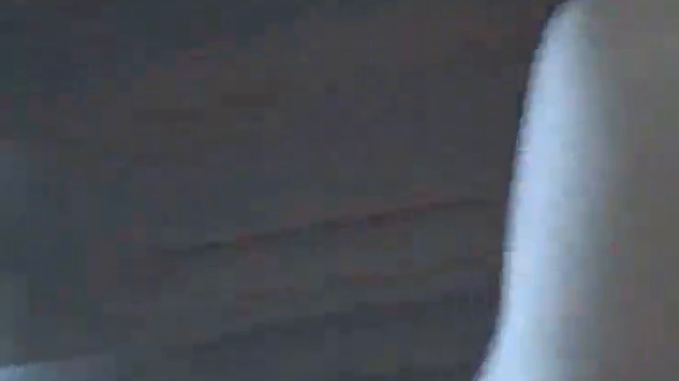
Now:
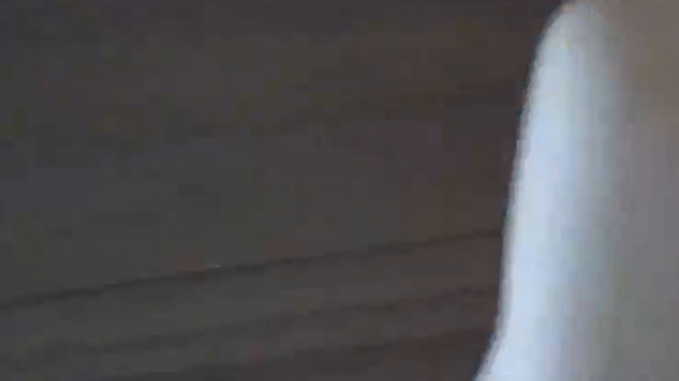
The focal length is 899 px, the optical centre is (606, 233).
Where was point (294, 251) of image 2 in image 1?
[463, 196]
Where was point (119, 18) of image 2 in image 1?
out of view
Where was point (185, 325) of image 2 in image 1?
[361, 268]
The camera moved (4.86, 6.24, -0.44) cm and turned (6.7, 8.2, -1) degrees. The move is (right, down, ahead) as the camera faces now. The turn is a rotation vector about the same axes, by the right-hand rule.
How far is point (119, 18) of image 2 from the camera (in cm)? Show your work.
In image 1: out of view, so can't triangulate
Depth by eye ~ 101.3 cm
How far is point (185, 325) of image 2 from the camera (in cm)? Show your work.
In image 1: (361, 268)
Lens distortion: too large to triangulate
Depth by eye ~ 126.1 cm
